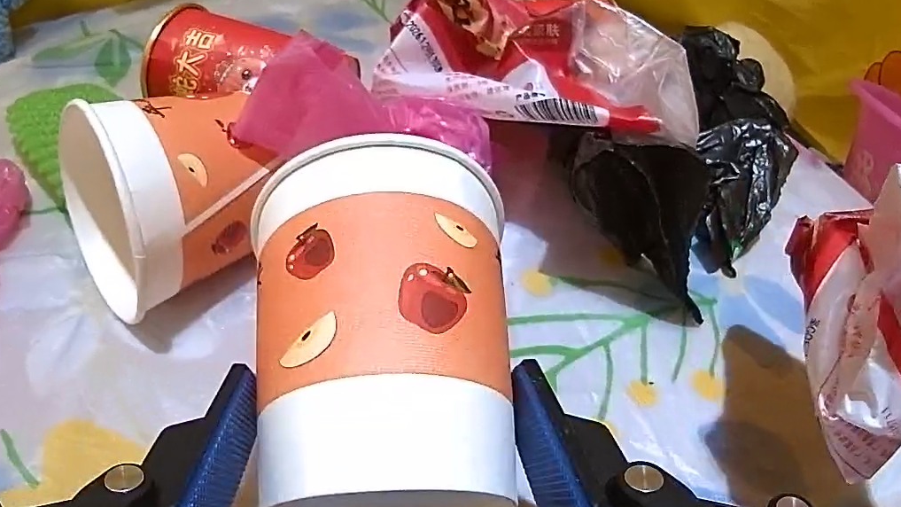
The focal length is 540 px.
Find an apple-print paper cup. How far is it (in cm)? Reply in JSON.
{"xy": [383, 299], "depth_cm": 10.4}
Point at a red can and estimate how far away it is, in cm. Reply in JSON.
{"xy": [205, 55], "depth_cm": 20.4}
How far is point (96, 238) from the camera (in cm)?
17.7
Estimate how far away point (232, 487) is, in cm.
9.2
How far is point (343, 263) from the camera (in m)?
0.109
